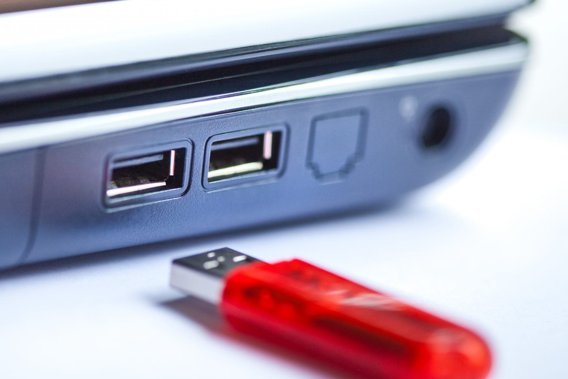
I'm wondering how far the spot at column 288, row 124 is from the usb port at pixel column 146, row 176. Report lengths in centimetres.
2.4 cm.
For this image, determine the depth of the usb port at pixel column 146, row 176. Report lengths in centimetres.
17.8 cm.
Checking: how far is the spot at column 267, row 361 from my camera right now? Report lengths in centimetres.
15.1 cm.
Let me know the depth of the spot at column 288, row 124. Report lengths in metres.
0.186 m.
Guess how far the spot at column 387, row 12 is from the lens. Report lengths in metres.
0.187 m.
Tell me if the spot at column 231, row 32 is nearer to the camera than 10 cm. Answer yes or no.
No.
